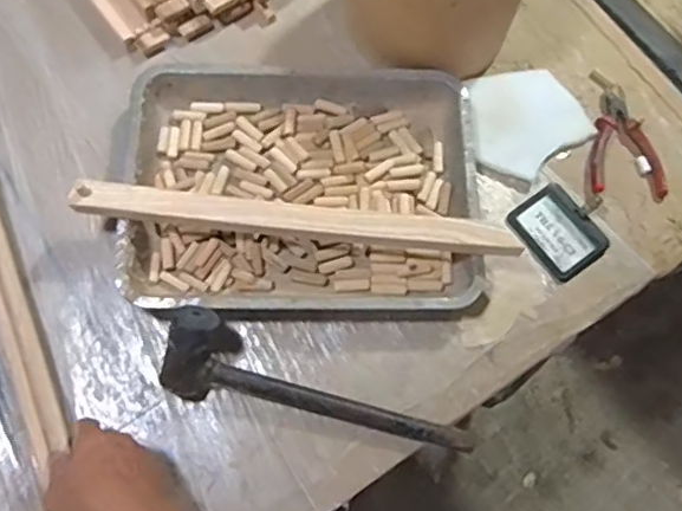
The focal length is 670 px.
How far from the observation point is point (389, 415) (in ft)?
2.291

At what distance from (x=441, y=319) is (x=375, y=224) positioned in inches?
5.26

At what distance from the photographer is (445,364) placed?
73.5 cm

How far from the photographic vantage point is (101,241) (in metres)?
0.752

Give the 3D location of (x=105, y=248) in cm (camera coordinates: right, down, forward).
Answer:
(-26.3, -0.7, 75.2)

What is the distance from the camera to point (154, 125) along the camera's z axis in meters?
0.783

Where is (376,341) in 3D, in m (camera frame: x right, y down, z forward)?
(0.039, 0.093, 0.734)

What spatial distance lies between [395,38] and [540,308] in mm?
361

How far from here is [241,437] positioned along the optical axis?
2.287 ft

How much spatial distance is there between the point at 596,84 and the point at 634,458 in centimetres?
95.5

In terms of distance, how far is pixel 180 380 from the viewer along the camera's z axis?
2.208 feet

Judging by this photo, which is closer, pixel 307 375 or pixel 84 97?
pixel 307 375

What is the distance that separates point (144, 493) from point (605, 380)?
126.1 cm

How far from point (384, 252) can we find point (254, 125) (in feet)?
0.717

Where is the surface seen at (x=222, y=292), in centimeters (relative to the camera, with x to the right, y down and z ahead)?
(-12.9, 4.1, 73.1)

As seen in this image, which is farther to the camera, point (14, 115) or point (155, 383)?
point (14, 115)

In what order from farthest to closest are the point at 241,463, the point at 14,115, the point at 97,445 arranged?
1. the point at 14,115
2. the point at 241,463
3. the point at 97,445

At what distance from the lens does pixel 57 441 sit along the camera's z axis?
680 millimetres

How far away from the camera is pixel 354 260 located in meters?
0.756

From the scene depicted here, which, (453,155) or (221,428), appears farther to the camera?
(453,155)

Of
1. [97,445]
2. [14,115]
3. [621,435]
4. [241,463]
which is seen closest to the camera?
[97,445]

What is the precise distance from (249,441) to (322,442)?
0.245 feet

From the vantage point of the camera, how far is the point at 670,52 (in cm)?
129.8
